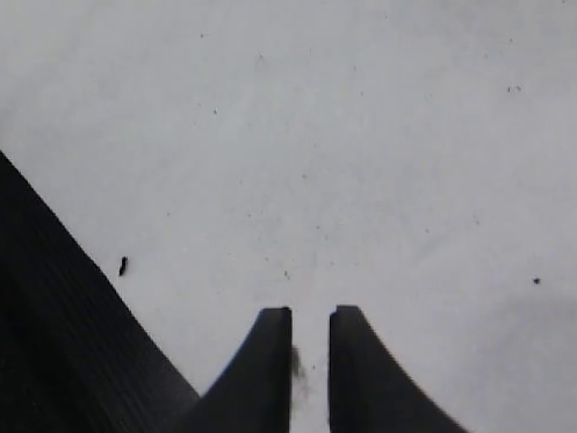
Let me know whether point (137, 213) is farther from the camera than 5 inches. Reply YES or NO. YES
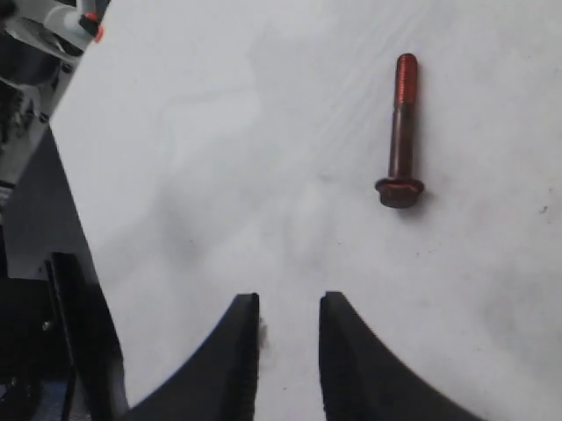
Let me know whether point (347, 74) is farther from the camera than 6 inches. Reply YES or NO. YES
